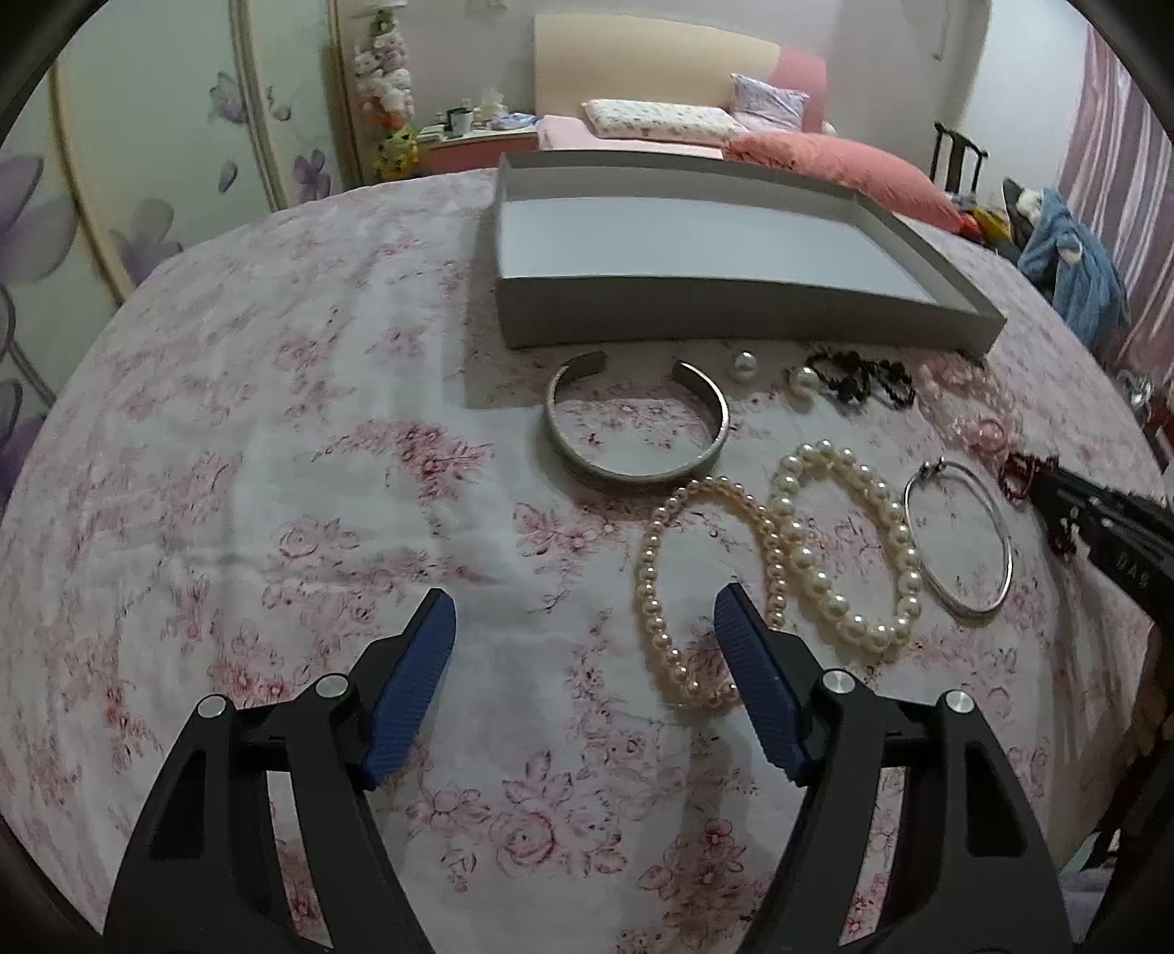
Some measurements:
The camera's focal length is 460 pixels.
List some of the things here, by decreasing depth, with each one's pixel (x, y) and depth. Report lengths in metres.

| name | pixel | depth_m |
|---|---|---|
| pink pillow | [899, 186] | 0.891 |
| gray tray | [592, 247] | 0.242 |
| white pearl bead | [745, 366] | 0.175 |
| white pearl bead | [804, 381] | 0.173 |
| thin silver bangle | [712, 397] | 0.169 |
| white pearl bead | [891, 514] | 0.140 |
| white pearl bead | [802, 558] | 0.129 |
| white pearl bead | [910, 583] | 0.124 |
| white pearl bead | [817, 583] | 0.124 |
| white pearl bead | [835, 607] | 0.119 |
| white pearl bead | [910, 607] | 0.118 |
| white pearl bead | [853, 628] | 0.116 |

